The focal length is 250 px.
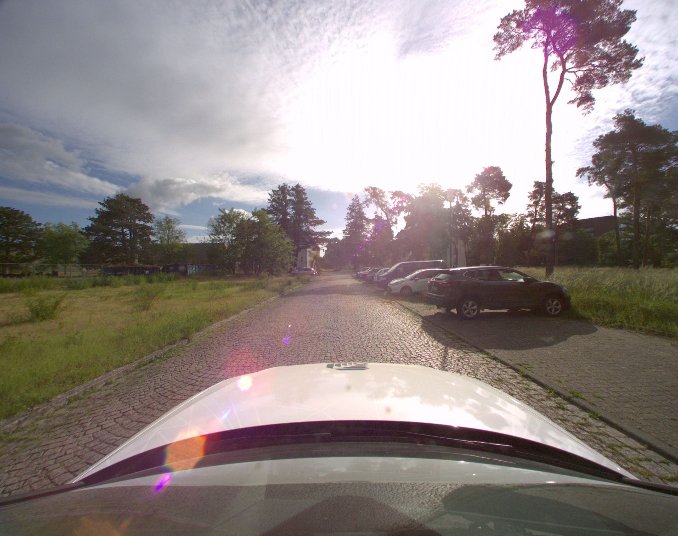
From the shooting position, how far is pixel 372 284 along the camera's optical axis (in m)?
24.1

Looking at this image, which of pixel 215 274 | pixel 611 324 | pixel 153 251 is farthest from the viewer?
pixel 153 251

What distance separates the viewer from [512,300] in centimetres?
767

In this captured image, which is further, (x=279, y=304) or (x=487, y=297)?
(x=279, y=304)

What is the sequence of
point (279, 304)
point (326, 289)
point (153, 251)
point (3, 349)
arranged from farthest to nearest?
point (153, 251) > point (326, 289) > point (279, 304) > point (3, 349)

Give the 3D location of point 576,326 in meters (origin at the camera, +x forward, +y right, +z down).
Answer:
(6.40, 5.88, 1.50)

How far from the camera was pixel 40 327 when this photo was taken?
270 inches

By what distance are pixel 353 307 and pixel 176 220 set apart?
227 ft

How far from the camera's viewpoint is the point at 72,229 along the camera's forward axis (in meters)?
60.0

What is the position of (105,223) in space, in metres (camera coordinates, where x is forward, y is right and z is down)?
(54.60, -51.37, -9.04)

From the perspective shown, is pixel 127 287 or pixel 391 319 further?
pixel 127 287

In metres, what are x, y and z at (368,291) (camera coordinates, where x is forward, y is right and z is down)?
(17.19, 1.65, 1.64)

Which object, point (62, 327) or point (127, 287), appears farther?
point (127, 287)

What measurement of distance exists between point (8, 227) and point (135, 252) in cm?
3537

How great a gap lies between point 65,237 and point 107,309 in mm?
74172

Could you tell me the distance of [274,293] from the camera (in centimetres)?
1423

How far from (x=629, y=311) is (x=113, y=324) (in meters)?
13.9

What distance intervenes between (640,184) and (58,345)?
163ft

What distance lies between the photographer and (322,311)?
8787 mm

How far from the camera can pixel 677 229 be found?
66735 millimetres

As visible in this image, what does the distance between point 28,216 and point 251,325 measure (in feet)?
313

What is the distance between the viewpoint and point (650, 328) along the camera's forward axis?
5792mm

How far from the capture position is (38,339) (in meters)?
5.24
